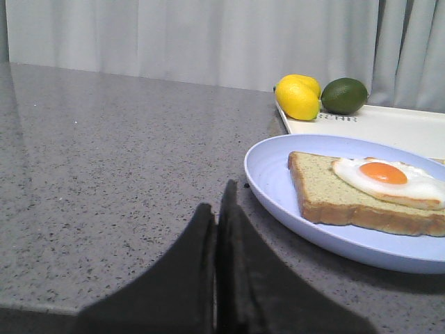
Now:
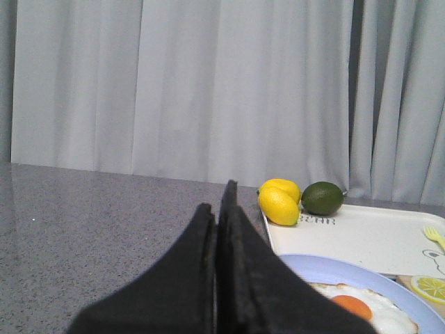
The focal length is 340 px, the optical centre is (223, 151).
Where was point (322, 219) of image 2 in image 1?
[342, 117]
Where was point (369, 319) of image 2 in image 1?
[404, 184]
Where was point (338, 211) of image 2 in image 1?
[360, 111]
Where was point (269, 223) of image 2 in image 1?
[286, 117]
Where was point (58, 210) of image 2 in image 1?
[60, 99]
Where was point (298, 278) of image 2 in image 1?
on the gripper
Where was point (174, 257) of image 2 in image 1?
on the gripper
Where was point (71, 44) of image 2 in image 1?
out of view
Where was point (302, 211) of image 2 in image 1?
[321, 110]
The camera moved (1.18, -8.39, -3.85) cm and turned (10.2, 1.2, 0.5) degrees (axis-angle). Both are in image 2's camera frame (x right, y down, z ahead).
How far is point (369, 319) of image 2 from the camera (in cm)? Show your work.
Match in image 1: (404, 184)
Lens distortion: small
With the camera's turn undone = (404, 184) rotated by (-10.2, -1.2, -0.5) degrees = (401, 245)
Disparity in y = 245 - 319 = -74 px
Pixels from centre = 245 - 151 = 94 px
Depth = (focal length * move down - pixels from centre * move ahead) / disparity = (340 * (-8.39) - 94 * (-3.85)) / (-74) = (-2852.6 - (-361.9)) / (-74) = -2490.7 / (-74) = 33.7 cm
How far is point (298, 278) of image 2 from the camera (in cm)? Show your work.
Match in image 1: it moves with the camera, so can't triangulate
Depth ~ 7.5 cm
